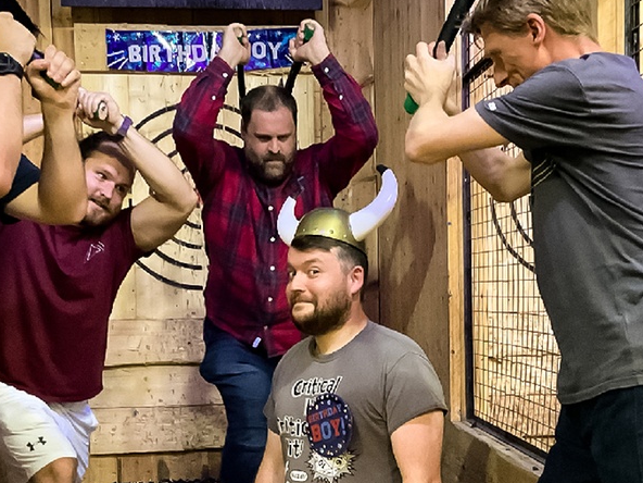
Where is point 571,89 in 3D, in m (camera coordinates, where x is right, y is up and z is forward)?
(0.46, 0.28, 1.49)

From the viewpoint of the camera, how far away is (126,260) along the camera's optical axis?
281 centimetres

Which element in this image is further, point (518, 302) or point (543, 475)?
point (518, 302)

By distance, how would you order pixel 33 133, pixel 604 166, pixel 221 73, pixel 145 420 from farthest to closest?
pixel 145 420
pixel 221 73
pixel 33 133
pixel 604 166

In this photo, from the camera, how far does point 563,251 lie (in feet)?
5.16

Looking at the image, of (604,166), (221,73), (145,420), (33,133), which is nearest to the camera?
(604,166)

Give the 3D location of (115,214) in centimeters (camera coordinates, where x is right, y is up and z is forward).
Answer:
(-71, 9, 280)

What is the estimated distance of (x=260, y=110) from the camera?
10.3 ft

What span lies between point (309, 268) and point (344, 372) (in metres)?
0.31

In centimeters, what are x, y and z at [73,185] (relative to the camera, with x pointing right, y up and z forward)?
(-61, 14, 198)

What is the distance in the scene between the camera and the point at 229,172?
327cm

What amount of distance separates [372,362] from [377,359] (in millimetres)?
17

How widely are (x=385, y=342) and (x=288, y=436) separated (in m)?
0.37

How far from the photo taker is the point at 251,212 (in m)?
3.23

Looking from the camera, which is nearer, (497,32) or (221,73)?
(497,32)

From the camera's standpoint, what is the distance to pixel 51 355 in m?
2.57

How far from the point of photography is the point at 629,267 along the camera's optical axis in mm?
1484

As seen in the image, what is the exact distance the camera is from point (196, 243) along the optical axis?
4.47 metres

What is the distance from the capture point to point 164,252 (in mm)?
4427

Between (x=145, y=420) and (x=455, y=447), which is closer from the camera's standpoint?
(x=455, y=447)

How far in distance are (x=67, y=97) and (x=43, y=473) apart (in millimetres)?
1173

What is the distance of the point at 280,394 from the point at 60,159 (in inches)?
34.0

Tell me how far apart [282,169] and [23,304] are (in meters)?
1.13
